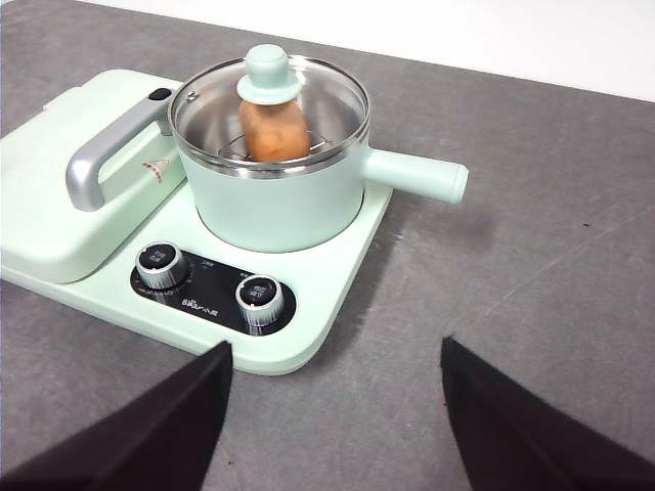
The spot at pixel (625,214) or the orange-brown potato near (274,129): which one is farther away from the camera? I'd go with the spot at pixel (625,214).
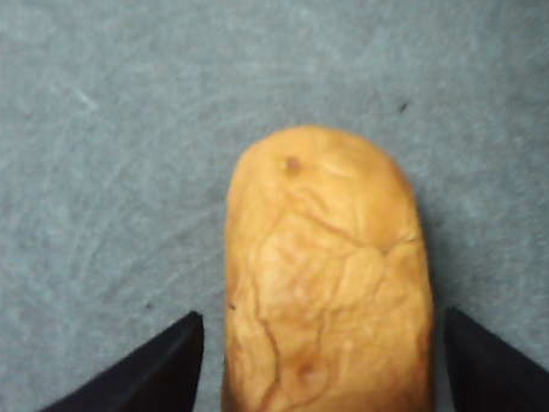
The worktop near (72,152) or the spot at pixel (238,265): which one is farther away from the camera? I'd go with the worktop near (72,152).
